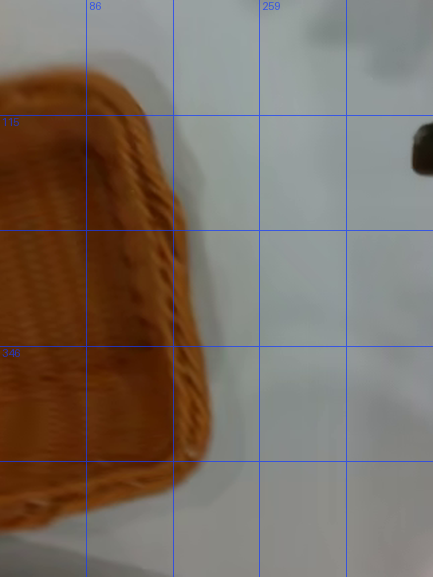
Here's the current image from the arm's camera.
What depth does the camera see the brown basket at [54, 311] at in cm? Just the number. 46.6
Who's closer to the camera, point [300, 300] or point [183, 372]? point [183, 372]
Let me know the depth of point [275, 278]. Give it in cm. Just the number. 45.3
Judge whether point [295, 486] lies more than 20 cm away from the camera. yes
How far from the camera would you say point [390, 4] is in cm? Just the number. 40.6
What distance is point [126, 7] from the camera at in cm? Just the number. 41.7
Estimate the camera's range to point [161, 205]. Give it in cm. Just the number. 35.4
